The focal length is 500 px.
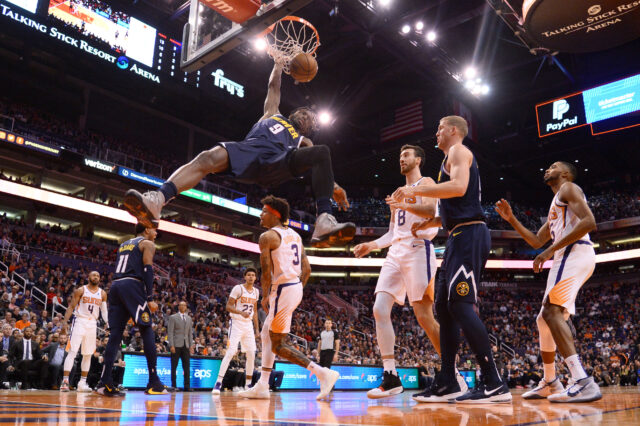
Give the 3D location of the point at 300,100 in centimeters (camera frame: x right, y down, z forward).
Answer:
(-104, -600, 2689)

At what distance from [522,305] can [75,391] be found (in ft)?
92.7

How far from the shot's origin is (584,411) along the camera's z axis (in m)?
2.92

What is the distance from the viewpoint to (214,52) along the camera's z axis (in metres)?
6.54

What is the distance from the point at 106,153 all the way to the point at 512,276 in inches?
1094

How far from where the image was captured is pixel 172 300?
62.5 feet

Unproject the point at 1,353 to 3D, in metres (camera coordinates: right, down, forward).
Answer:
(-5.37, 2.37, 8.50)

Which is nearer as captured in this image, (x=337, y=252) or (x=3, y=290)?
(x=3, y=290)

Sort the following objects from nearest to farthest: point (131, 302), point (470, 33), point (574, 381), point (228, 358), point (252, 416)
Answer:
point (252, 416) < point (574, 381) < point (131, 302) < point (228, 358) < point (470, 33)

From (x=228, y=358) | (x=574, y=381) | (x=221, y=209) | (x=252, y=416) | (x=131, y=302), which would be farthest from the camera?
(x=221, y=209)

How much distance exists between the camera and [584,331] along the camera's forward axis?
2655 cm

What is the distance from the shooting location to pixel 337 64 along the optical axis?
2570 cm

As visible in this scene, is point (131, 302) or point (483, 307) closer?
point (131, 302)

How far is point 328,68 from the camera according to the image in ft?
85.0

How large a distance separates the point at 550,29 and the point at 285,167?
6393 mm

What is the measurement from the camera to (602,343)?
24016mm

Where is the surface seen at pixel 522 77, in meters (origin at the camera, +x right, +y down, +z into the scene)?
(11.12, -7.44, 27.66)

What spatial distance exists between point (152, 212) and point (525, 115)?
2921 cm

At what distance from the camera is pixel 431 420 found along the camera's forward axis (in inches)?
94.8

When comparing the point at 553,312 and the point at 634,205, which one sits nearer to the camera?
the point at 553,312

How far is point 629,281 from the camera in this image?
1225 inches

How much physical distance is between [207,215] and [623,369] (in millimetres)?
22666

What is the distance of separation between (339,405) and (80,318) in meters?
5.69
